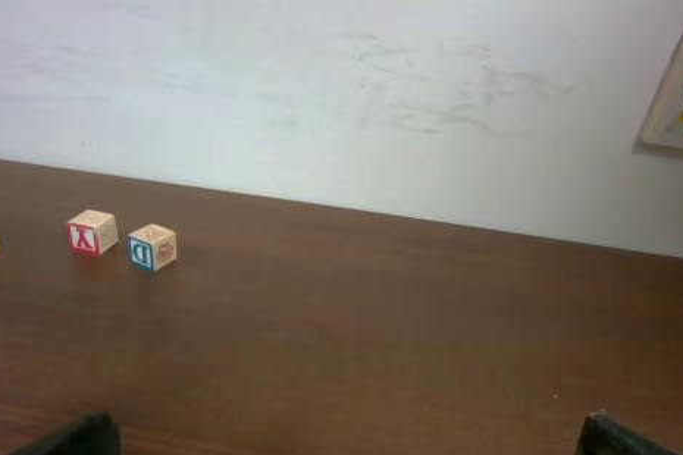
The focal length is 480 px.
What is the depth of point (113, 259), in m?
0.451
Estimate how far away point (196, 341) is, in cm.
36.5
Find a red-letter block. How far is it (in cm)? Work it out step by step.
Pixel: (93, 229)
Edge pixels: (92, 210), (92, 254)
Size in the image = 254 − 210 = 44 px
Real size ≈ 4.3 cm
Depth = focal length × real size ÷ size in the image = 480 × 4.3 ÷ 44 = 46.9 cm
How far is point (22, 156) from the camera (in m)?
0.625
